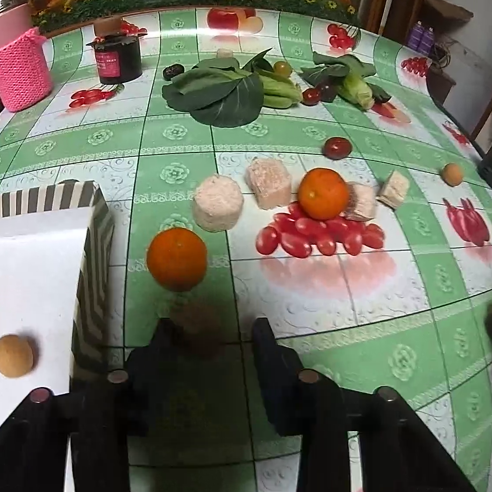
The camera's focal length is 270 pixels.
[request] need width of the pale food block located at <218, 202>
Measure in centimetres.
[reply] Roughly 2.8 cm.
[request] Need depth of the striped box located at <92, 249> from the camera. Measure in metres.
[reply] Its depth is about 0.117 m.
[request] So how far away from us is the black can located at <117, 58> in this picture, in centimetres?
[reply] About 23.9 cm.
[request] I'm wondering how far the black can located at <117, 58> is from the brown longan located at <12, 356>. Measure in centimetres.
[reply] ~31.4 cm
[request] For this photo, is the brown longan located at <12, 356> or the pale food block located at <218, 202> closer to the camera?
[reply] The brown longan is nearer the lens.
